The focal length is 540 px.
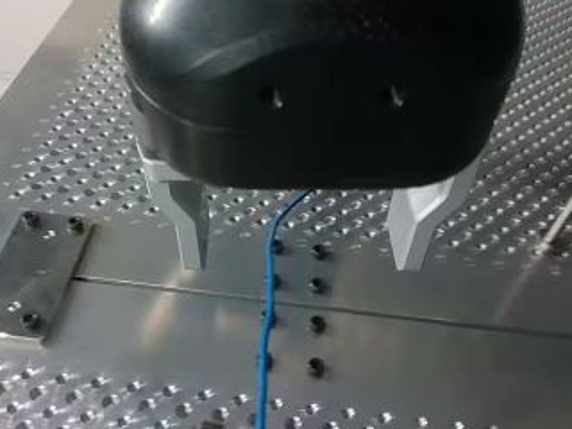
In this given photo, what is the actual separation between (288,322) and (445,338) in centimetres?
9.8

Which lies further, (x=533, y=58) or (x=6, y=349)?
(x=533, y=58)

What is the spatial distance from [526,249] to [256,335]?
0.21 m

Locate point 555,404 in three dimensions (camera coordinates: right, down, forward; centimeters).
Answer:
(15.4, 10.9, 31.7)

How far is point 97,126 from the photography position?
1.512 ft

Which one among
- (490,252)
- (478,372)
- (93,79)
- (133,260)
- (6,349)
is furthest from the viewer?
(93,79)

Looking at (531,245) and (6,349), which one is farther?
(531,245)

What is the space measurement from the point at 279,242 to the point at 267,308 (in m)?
0.06

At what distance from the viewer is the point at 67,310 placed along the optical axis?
328mm

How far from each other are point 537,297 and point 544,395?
74mm

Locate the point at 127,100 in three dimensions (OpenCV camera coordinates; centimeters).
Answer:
(-14.3, -10.2, 48.8)

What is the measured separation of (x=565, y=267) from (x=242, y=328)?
0.24 metres

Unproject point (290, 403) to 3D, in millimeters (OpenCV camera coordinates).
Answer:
(2, 105, 301)

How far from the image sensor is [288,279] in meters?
0.36

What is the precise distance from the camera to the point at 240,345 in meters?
0.32

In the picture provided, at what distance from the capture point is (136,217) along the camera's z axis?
0.39m

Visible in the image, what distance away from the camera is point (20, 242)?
0.36 m

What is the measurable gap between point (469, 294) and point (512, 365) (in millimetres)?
54

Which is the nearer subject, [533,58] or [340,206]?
[340,206]

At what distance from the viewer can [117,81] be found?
508 millimetres

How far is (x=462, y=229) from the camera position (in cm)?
41.3

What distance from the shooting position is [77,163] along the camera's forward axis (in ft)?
1.39

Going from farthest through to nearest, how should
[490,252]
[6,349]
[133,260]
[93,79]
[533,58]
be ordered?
1. [533,58]
2. [93,79]
3. [490,252]
4. [133,260]
5. [6,349]
